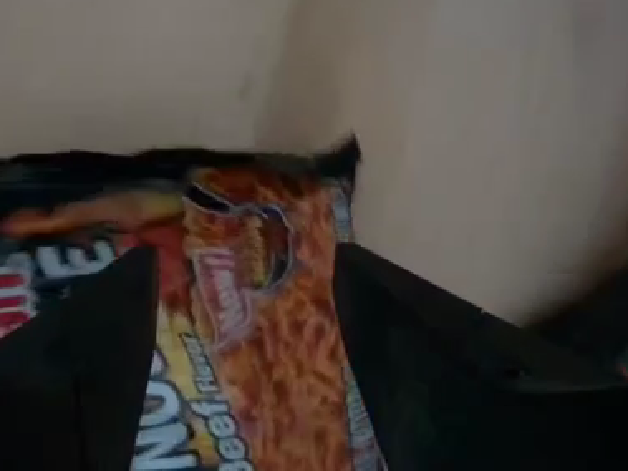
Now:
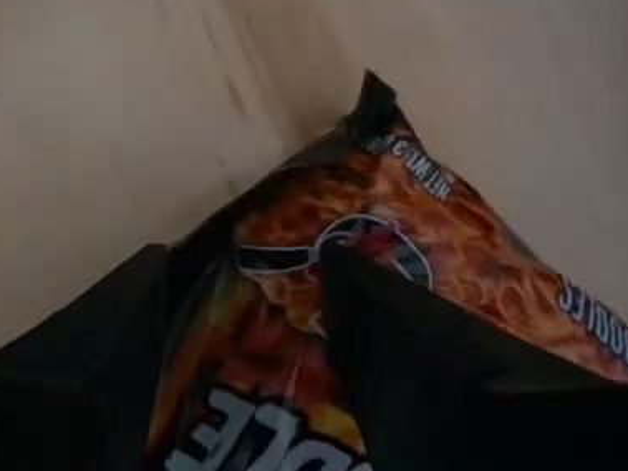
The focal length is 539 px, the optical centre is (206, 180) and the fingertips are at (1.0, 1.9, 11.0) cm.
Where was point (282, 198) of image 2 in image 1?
[238, 170]
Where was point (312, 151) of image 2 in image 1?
[278, 159]
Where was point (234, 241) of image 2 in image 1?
[189, 176]
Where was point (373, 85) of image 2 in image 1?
[350, 148]
